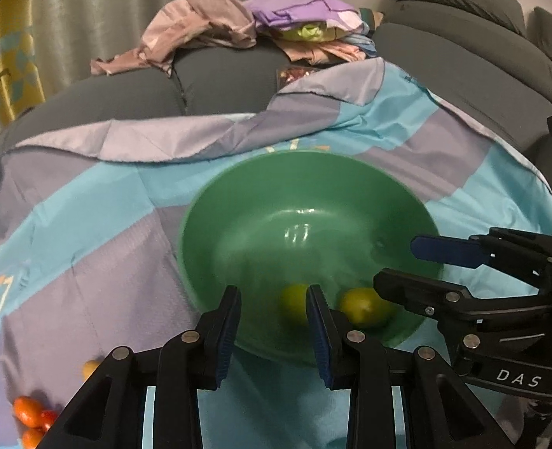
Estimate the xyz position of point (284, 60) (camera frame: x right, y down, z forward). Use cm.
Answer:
(2.1, -40.0, 48.9)

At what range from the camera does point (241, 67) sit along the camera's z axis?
0.445 m

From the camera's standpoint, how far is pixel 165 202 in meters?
0.280

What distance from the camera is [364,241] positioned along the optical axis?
0.809ft

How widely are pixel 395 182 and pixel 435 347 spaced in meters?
0.161

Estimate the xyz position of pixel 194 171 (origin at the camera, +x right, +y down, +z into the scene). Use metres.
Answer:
(-0.126, -0.083, 0.352)

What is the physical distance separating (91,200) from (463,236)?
584 mm

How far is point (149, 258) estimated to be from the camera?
0.212 m

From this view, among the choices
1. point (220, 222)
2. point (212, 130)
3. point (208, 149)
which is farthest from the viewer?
point (212, 130)

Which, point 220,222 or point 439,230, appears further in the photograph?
point 439,230

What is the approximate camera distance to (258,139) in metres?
0.376

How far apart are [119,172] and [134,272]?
246 mm

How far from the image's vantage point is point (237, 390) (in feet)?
0.439

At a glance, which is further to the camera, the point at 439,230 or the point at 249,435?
the point at 439,230

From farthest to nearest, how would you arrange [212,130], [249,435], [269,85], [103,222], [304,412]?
[269,85] > [212,130] > [103,222] > [304,412] > [249,435]

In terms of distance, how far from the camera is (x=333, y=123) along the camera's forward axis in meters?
0.448

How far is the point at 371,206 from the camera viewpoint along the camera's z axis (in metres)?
0.239

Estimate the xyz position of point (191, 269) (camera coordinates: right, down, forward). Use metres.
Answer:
(-0.058, 0.031, 0.154)

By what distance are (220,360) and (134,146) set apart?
40.1 centimetres

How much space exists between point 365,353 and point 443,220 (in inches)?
12.27

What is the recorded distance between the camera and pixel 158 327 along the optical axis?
0.565ft

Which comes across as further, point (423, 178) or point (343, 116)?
point (343, 116)

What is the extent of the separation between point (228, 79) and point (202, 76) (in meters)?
0.056
